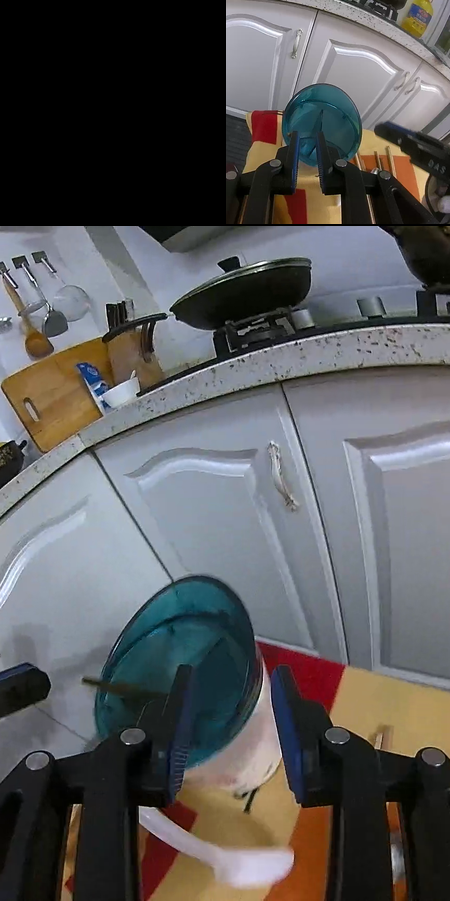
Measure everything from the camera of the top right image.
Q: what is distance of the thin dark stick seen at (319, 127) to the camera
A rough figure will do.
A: About 24 centimetres.
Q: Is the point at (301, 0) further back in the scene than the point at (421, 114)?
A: No.
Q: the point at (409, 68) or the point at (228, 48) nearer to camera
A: The point at (228, 48).
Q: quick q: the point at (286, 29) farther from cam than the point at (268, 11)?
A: Yes.
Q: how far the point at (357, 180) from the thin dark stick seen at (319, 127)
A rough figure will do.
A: About 17 centimetres.
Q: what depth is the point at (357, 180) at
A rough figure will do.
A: About 7 centimetres.
